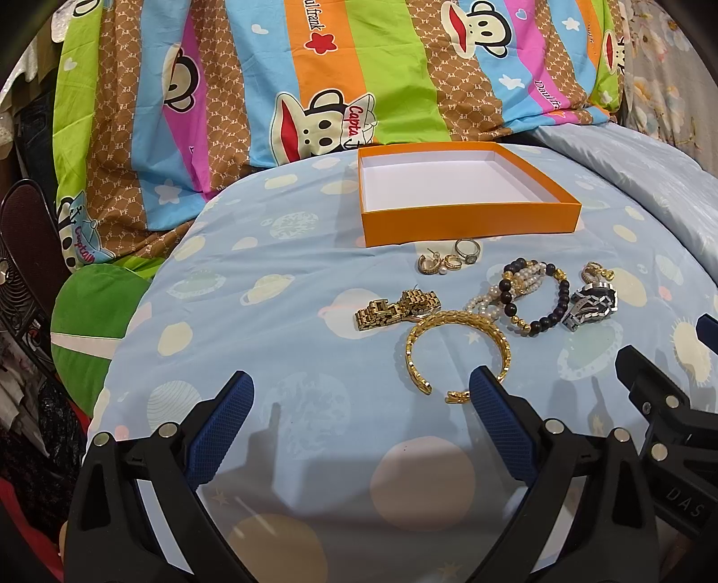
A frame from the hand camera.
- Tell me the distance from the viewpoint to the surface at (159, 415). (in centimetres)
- 13.3 cm
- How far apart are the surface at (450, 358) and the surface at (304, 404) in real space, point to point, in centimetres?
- 8.3 cm
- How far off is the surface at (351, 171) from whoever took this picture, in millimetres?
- 364 mm
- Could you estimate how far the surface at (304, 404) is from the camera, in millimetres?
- 136 mm
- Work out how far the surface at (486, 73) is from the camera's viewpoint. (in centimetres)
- 43.2 cm
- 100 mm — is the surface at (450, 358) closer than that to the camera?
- No
